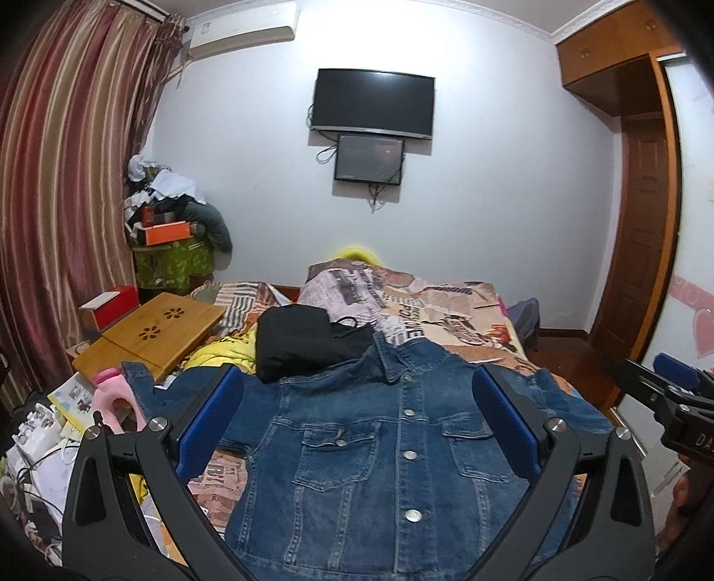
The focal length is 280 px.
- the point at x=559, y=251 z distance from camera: 1.65 m.
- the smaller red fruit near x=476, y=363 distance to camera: Not in the image.
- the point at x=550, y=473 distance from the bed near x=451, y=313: 0.92 m.
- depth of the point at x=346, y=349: 0.56 m.
